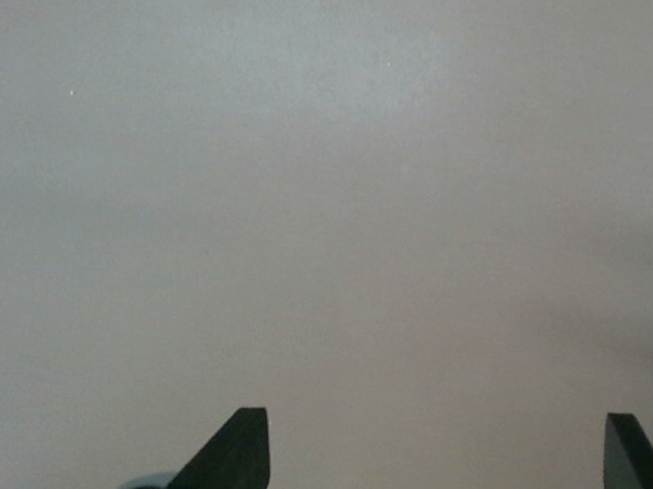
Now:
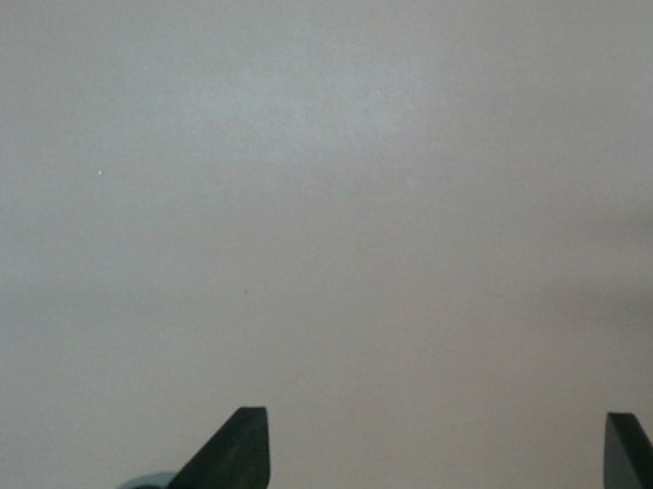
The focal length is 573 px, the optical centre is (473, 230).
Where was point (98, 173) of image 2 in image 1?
[68, 92]
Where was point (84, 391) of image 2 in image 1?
[13, 324]
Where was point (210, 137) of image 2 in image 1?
[197, 78]
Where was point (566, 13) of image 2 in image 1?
[608, 18]
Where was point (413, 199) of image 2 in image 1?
[404, 187]
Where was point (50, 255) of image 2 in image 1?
[1, 172]
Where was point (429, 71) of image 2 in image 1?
[448, 52]
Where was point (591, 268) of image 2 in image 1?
[581, 298]
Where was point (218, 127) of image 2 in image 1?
[208, 68]
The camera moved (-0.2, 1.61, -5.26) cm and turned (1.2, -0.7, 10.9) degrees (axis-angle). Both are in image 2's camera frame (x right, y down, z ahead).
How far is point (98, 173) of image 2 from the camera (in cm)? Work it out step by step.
Match in image 1: (68, 92)
Lens distortion: small
Without the rotation = (68, 92) rotated by (-1.2, 0.7, -10.9) degrees = (62, 183)
Disparity in x = 62 - 98 = -36 px
Pixels from centre = 62 - 473 = -411 px
Depth = (focal length * move right - pixels from centre * move ahead) / disparity = (573 * (-0.2) - (-411) * (-5.26)) / (-36) = (-114.6 - 2161.86) / (-36) = -2276.46 / (-36) = 63.2 cm
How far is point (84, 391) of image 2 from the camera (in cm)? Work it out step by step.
Match in image 1: (13, 324)
Lens distortion: small
Without the rotation = (13, 324) rotated by (-1.2, 0.7, -10.9) degrees = (49, 420)
Disparity in x = 49 - 84 = -35 px
Pixels from centre = 49 - 473 = -424 px
Depth = (focal length * move right - pixels from centre * move ahead) / disparity = (573 * (-0.2) - (-424) * (-5.26)) / (-35) = (-114.6 - 2230.24) / (-35) = -2344.84 / (-35) = 67.0 cm
